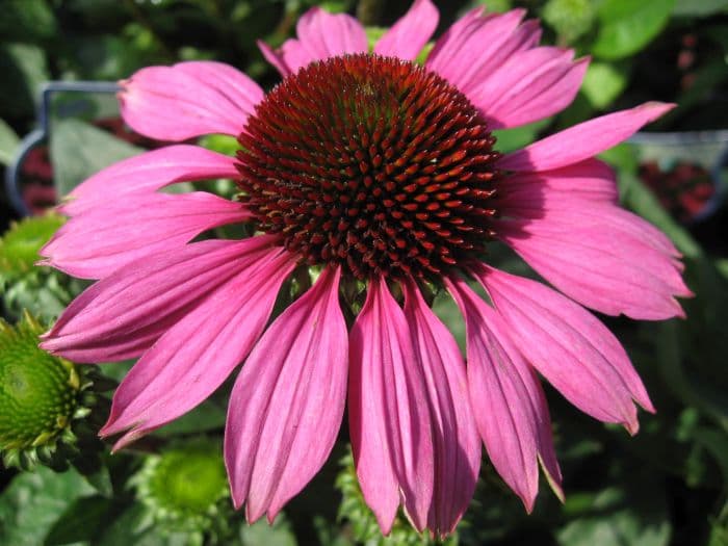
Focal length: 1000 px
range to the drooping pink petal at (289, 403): 5 inches
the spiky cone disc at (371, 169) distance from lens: 6 inches
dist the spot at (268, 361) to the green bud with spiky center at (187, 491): 2 inches
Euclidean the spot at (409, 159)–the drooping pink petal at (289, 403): 2 inches
